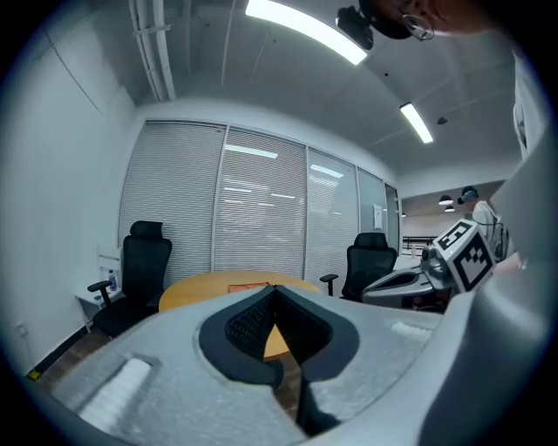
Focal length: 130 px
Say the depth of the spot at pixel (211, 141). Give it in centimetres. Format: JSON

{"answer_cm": 131}

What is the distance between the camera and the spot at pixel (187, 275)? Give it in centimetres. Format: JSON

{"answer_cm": 115}

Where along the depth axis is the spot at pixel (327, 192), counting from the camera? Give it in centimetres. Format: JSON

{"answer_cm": 188}

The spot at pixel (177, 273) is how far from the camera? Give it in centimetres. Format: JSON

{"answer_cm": 111}

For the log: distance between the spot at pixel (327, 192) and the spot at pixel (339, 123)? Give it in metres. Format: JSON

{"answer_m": 1.66}

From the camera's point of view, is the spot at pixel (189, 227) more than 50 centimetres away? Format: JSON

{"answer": true}

